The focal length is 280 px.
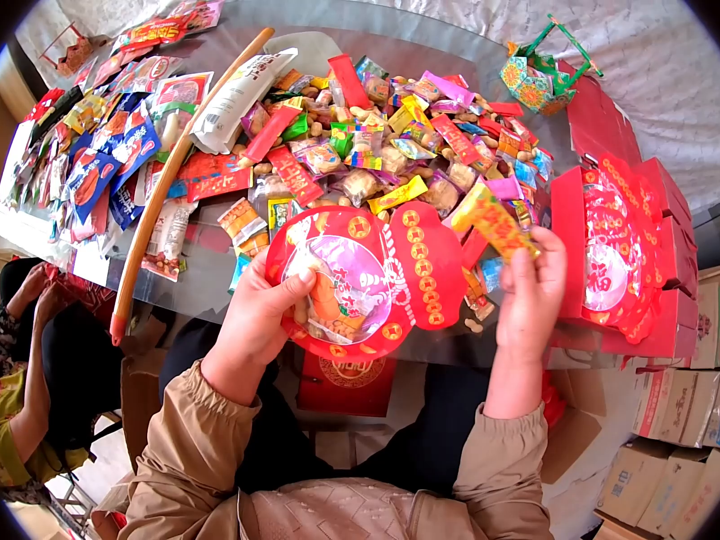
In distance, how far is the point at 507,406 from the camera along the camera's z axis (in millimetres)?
258

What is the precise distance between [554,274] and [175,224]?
47.3 cm

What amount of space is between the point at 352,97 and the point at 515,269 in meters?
0.338

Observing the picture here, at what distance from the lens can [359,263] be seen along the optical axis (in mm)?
244

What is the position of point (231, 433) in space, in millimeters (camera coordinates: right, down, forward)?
(-141, 178, 241)

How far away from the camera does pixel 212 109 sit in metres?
0.294

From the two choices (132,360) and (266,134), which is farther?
(132,360)

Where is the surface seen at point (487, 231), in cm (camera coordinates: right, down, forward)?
(11.5, -3.5, 23.1)

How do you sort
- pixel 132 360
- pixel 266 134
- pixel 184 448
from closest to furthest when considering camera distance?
pixel 184 448 → pixel 266 134 → pixel 132 360

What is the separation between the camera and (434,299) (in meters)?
0.237

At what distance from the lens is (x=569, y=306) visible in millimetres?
319

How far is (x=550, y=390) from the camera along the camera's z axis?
0.690m

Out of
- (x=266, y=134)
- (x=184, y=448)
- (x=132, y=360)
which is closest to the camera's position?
(x=184, y=448)

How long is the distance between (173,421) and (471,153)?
0.527 meters

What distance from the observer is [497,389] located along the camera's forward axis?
10.76 inches

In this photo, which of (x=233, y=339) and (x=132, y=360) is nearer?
(x=233, y=339)

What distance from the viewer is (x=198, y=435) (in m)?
0.215

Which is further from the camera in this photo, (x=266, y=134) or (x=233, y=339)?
(x=266, y=134)

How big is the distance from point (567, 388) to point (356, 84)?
1.022 meters

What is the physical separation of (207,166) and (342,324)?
1.023ft

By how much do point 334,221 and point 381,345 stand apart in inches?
5.13

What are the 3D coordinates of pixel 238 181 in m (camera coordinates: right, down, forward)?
(-0.165, -0.121, 0.338)

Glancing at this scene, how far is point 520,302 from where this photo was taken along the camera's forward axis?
235mm
